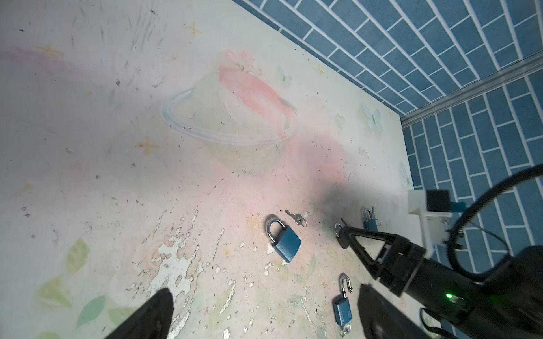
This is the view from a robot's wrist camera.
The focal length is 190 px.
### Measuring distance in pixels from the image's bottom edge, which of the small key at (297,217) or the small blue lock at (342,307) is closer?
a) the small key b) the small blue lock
b

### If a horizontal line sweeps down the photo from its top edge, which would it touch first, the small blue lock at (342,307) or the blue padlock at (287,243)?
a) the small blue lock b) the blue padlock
b

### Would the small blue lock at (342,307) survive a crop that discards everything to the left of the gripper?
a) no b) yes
b

